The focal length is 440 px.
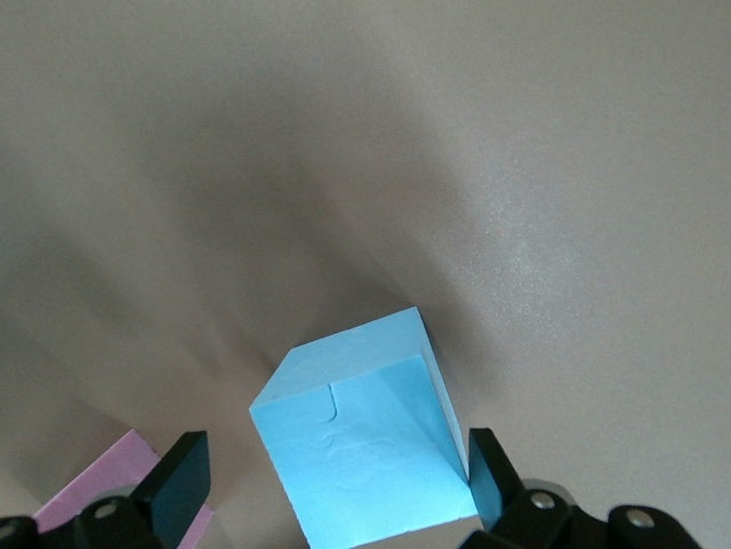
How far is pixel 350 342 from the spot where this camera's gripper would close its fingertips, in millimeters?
35

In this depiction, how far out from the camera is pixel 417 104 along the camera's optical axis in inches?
6.78

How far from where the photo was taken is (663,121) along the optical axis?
0.544 feet

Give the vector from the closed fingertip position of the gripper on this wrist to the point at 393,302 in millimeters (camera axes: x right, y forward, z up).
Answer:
(22, 25, 49)

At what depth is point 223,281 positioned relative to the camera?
0.193 metres

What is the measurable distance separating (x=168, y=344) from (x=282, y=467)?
0.092 metres

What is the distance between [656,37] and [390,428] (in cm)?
16.9

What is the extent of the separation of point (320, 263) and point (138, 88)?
0.103 meters

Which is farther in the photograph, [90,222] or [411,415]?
[90,222]

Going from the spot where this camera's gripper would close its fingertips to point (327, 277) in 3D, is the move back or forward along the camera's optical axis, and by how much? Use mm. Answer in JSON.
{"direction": "forward", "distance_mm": 25}

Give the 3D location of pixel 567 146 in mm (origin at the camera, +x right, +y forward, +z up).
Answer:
(77, 171, 50)

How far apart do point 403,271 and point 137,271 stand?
118mm

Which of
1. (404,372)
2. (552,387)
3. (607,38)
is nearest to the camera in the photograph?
(404,372)

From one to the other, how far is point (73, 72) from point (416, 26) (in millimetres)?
141

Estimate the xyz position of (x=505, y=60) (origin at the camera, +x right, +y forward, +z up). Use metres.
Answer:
(0.052, 0.166, 0.082)

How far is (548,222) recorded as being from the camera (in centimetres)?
17.7

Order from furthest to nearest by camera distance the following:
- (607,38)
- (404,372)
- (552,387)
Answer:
(552,387), (607,38), (404,372)

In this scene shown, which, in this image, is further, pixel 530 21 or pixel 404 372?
pixel 530 21

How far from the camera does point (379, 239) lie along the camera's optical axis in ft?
0.603

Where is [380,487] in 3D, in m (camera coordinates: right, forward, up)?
(0.004, 0.142, -0.068)

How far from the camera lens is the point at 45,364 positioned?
208 mm

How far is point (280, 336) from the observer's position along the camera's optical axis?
0.196 m

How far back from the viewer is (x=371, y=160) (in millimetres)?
178

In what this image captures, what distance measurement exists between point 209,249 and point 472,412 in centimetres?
13.5

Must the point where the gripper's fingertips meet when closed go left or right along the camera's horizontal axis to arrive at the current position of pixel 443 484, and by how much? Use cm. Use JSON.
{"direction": "right", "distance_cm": 3.5}

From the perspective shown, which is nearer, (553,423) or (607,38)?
(607,38)

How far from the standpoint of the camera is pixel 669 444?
7.51 inches
